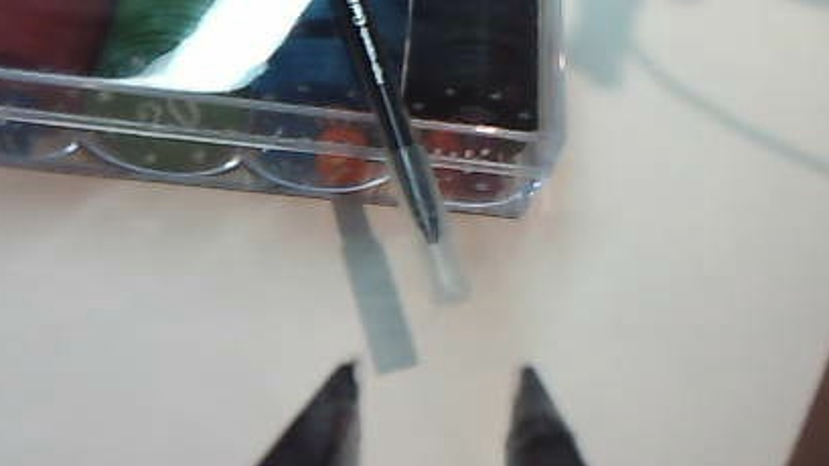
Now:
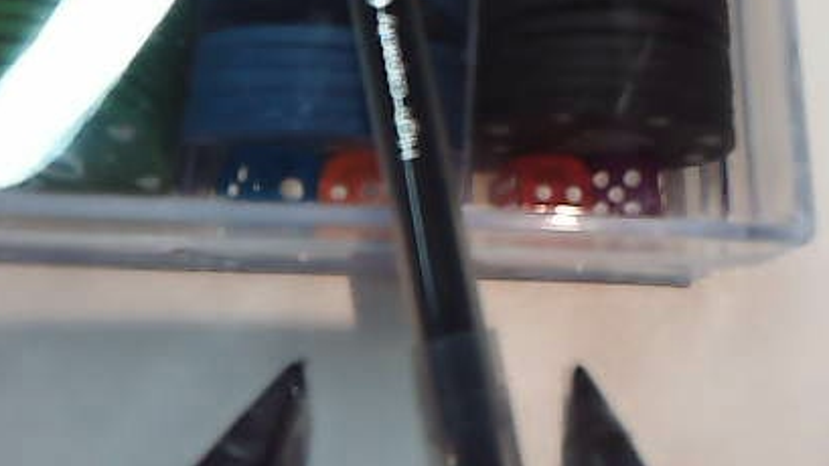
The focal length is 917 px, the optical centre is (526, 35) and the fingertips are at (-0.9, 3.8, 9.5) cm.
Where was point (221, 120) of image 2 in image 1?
[288, 76]
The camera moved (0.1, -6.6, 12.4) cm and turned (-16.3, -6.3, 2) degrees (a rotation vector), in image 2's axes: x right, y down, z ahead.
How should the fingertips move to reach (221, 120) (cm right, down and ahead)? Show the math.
Match in image 1: (288, 76)
Lens distortion: small
Without the rotation = (288, 76) rotated by (16.3, 6.3, -2) degrees = (386, -181)
Shift in y = -181 - 120 = -301 px
Pixels from centre = -181 - 35 = -216 px
Depth = (focal length · move down - pixels from centre · move ahead) / shift = (917 · (-6.6) - (-216) · 12.4) / (-301) = (-6052.2 - (-2678.4)) / (-301) = -3373.8 / (-301) = 11.2 cm
Right of the camera = (x - centre x) · depth / focal length = (221 - 526) · 11.2 / 917 = -3.7 cm
Down from the camera = (y - centre y) · depth / focal length = (120 - 35) · 11.2 / 917 = 1.0 cm
From the fingertips = (right, down, depth) - fingertips = (-3.7, 1.0, 11.2) - (-0.9, 3.8, 9.5) = (-2.8, -2.8, 1.7) cm
Between the fingers? no
